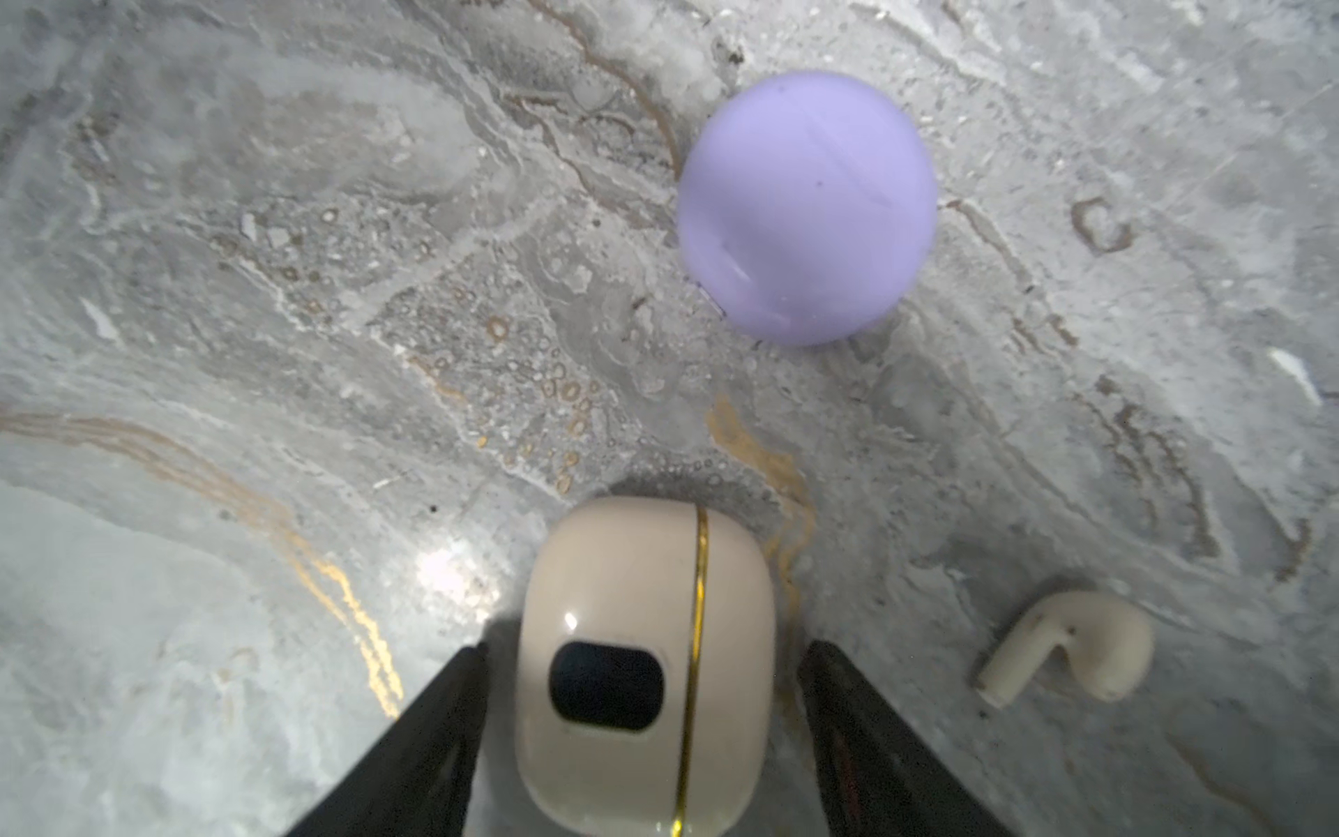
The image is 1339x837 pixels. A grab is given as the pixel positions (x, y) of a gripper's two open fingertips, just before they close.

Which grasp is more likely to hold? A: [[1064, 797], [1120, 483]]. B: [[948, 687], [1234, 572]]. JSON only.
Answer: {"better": "A", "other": "slips"}

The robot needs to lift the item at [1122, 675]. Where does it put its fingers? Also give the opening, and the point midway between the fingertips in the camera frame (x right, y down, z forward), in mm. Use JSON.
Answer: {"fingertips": [[1023, 552], [1119, 727]], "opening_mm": 36, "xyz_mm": [87, 44, 95]}

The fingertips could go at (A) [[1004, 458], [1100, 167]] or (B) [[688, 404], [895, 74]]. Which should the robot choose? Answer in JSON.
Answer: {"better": "B", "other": "misses"}

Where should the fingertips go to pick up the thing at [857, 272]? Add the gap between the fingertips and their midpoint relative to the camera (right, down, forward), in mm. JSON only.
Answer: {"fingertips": [[653, 135], [932, 331]], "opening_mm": 71, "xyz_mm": [31, -35, 100]}

